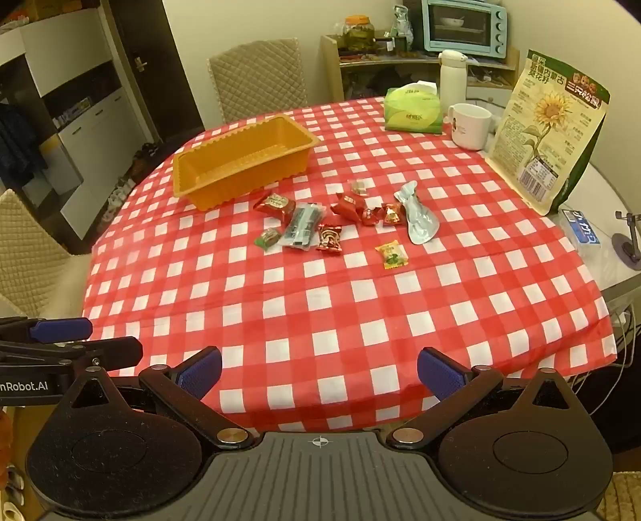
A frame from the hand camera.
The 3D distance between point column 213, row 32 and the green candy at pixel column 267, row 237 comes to 140.1cm.
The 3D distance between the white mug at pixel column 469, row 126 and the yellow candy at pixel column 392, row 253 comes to 35.7cm.
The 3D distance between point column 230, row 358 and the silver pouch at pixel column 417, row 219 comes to 30.6cm.
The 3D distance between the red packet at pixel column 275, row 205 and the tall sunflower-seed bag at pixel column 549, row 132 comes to 47.1cm.
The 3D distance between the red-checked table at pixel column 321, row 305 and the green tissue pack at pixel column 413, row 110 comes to 48.6cm.
